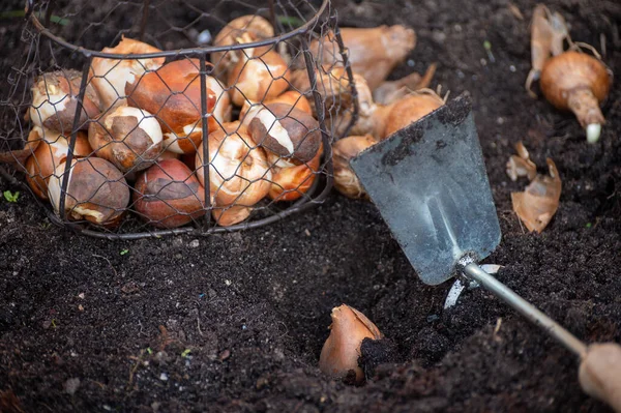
width (the trowel blade):
73 millimeters
the onion-like bulb at column 578, row 88 physical width:
51 millimeters
longest side of the onion-like bulb at column 578, row 88:
73 millimeters
deeper of the onion-like bulb at column 578, row 88 and the trowel blade:
the onion-like bulb
the onion-like bulb at column 578, row 88 distance from the metal shaft of trowel at column 526, row 308:
266 millimeters
